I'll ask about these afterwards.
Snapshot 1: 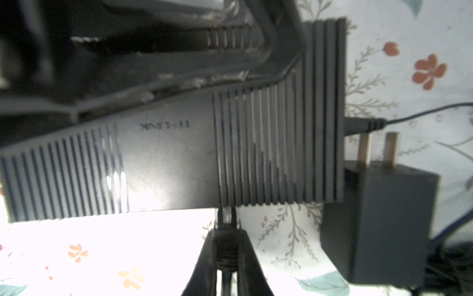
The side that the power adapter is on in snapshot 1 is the right.
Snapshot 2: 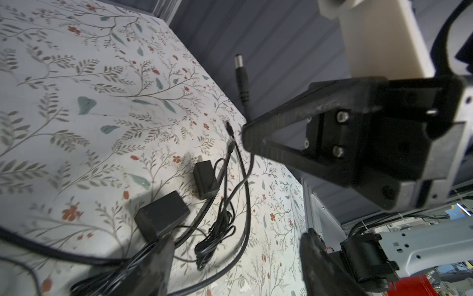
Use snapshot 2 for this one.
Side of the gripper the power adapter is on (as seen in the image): left
